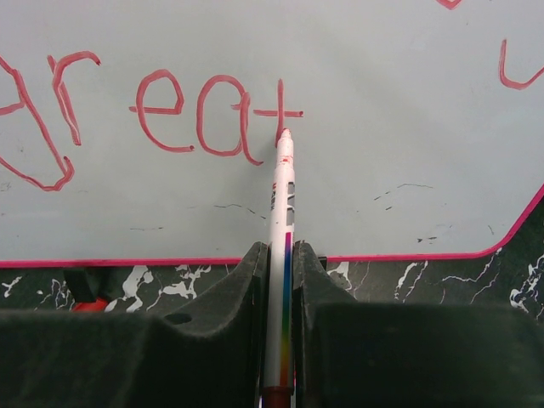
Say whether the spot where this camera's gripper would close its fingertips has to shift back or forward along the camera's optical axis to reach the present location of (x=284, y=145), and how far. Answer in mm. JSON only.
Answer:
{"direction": "forward", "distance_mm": 29}

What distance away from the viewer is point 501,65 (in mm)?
167

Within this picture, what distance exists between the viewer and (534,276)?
0.314 metres

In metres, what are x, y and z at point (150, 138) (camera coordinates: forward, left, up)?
(0.195, 0.062, 0.034)

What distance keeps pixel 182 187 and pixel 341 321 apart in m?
0.194

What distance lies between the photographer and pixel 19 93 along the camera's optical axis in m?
0.178

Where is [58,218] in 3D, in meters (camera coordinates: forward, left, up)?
(0.232, 0.129, -0.009)

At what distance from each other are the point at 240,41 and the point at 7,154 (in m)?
0.137

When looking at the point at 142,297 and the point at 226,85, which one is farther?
the point at 142,297

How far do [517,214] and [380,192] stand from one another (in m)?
0.102

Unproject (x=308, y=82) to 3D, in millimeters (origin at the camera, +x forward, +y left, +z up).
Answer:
(174, -18, 57)

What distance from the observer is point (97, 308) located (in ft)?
0.869

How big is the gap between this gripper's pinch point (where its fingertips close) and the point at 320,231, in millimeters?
100

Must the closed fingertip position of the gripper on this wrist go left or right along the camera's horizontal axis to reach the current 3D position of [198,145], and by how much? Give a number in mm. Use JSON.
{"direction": "left", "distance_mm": 42}

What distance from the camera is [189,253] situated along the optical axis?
10.15 inches

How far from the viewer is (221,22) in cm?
15.6

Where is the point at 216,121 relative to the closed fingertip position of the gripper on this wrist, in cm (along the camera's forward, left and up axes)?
(3.9, 3.2, 6.1)

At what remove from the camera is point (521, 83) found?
173 millimetres

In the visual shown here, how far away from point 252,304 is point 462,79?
0.500 feet

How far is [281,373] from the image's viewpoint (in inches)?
3.88

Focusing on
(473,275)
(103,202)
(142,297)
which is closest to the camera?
(103,202)

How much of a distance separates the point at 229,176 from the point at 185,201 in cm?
3.3

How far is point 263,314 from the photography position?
11.2cm

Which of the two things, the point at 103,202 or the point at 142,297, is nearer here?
the point at 103,202

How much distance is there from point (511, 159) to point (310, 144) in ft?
0.392

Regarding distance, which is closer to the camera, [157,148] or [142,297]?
[157,148]

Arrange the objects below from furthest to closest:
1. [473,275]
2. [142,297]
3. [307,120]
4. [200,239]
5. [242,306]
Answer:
[473,275]
[142,297]
[200,239]
[307,120]
[242,306]
